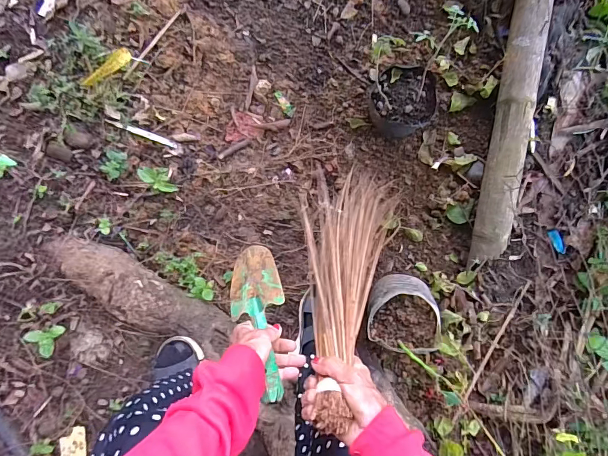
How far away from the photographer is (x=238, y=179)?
906 mm

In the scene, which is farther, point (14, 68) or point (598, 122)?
point (598, 122)

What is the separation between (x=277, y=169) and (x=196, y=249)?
260 millimetres

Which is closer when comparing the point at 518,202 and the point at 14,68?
the point at 14,68

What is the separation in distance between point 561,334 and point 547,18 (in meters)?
0.772

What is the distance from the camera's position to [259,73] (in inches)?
35.63

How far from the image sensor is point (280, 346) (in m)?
0.500

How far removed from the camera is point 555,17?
854mm

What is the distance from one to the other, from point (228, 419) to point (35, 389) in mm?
695

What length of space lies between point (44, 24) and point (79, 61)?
0.101 metres

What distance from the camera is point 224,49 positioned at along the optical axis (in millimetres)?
897

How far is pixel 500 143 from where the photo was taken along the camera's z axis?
85.0 cm

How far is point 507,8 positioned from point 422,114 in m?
0.372

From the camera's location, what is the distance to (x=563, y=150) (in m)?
0.941

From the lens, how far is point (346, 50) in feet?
2.965

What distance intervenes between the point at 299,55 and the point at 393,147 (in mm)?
309

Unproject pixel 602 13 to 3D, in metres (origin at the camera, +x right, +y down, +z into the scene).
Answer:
(0.745, -0.535, 0.885)

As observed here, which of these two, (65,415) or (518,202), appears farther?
(518,202)

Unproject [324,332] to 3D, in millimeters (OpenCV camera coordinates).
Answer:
(26, 127, 469)

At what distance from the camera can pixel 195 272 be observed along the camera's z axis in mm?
872

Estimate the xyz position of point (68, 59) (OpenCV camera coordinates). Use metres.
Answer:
(-0.458, -0.330, 0.807)
